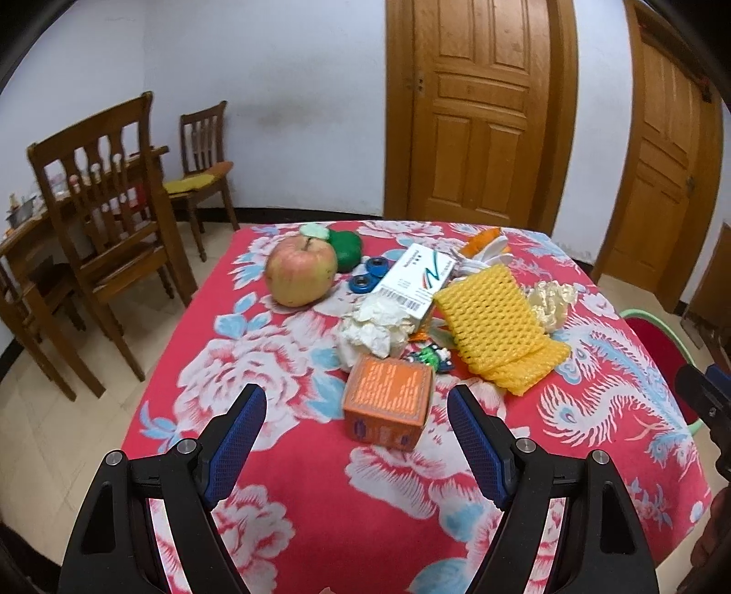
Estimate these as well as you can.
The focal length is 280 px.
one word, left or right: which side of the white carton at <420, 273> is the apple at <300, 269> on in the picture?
left

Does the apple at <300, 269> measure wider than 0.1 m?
Nope.

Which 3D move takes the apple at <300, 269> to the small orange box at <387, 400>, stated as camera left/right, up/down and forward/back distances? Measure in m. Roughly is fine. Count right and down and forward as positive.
(0.07, 0.09, -0.09)

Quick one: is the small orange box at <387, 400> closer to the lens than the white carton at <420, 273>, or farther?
closer

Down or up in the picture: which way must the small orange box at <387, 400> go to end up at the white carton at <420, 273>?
up

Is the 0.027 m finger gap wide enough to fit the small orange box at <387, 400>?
Nope.

